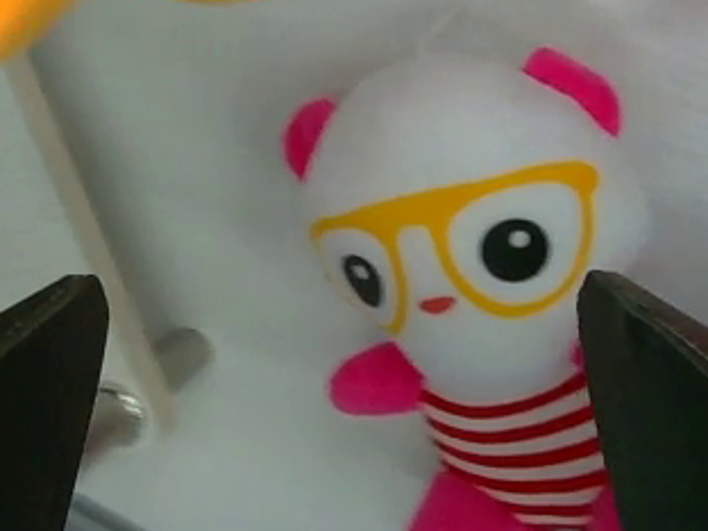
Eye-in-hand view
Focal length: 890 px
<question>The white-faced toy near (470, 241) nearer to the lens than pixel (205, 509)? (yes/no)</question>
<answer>yes</answer>
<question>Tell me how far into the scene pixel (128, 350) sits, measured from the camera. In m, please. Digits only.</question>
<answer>0.373</answer>
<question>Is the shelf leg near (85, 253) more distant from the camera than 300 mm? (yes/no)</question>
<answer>yes</answer>
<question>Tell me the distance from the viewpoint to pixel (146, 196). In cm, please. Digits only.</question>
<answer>42.0</answer>
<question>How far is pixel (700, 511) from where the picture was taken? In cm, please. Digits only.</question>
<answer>10.3</answer>
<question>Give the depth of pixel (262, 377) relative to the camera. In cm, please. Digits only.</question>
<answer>43.0</answer>
